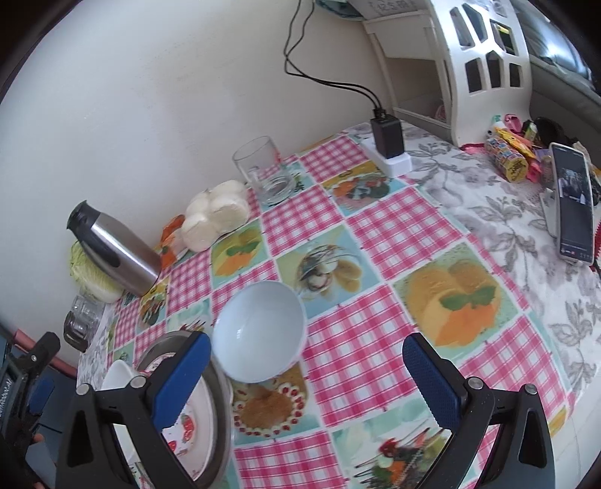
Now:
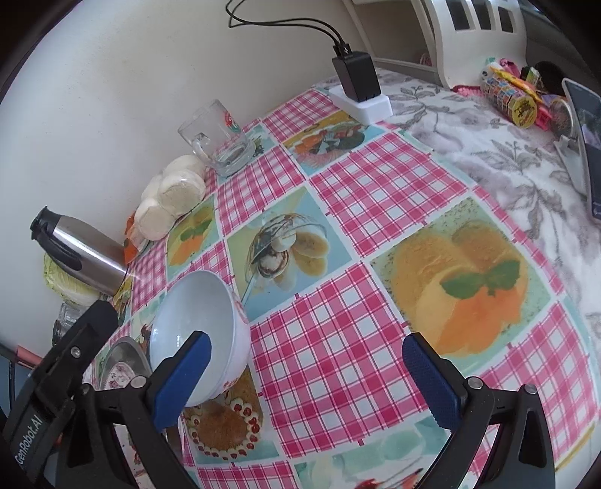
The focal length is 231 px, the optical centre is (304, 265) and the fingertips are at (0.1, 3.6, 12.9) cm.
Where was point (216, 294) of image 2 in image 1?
[280, 300]
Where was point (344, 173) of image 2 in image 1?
[374, 218]
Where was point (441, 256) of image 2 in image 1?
[441, 282]
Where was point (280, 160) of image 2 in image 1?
[321, 199]
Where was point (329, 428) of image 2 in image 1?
[361, 399]
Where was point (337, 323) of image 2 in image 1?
[368, 325]
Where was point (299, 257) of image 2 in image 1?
[340, 278]
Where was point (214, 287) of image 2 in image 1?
[282, 295]
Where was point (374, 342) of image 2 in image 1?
[394, 338]
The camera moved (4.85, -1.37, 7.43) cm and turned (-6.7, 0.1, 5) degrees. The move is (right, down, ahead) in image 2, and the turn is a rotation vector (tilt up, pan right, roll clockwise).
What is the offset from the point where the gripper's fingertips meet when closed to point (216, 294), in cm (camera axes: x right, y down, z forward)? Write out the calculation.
In image 1: (280, 300)
Lens distortion: small
Corrected for the turn = (280, 300) rotated by (6.7, -0.1, -5) degrees = (282, 275)
Disparity in x = 282 - 216 = 66 px
Pixels from centre = 282 - 304 = -22 px
Depth = (focal length * move right - pixels from centre * move ahead) / disparity = (231 * 4.85 - (-22) * 7.43) / 66 = (1120.35 - (-163.46)) / 66 = 1283.81 / 66 = 19.5 cm
Right of the camera: about -7.8 cm
Down from the camera: about 2.6 cm
From the fingertips = (right, down, depth) - fingertips = (-7.8, 2.6, 19.5) - (0.1, 3.6, 12.9) = (-7.9, -1.0, 6.6) cm
If I closed now, would that point be between the fingertips? no
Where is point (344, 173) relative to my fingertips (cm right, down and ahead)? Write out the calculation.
In image 1: (374, 218)
Lens distortion: small
Corrected for the turn = (374, 218) rotated by (6.7, -0.1, -5) degrees = (370, 183)
Disparity in x = 370 - 344 = 26 px
Pixels from centre = 370 - 304 = 66 px
Depth = (focal length * move right - pixels from centre * move ahead) / disparity = (231 * 4.85 - 66 * 7.43) / 26 = (1120.35 - 490.38) / 26 = 629.97 / 26 = 24.2 cm
Right of the camera: about 4.4 cm
Down from the camera: about -10.2 cm
From the fingertips = (right, down, depth) - fingertips = (4.4, -10.2, 24.2) - (0.1, 3.6, 12.9) = (4.3, -13.8, 11.3) cm
If I closed now, would that point be between the fingertips? no
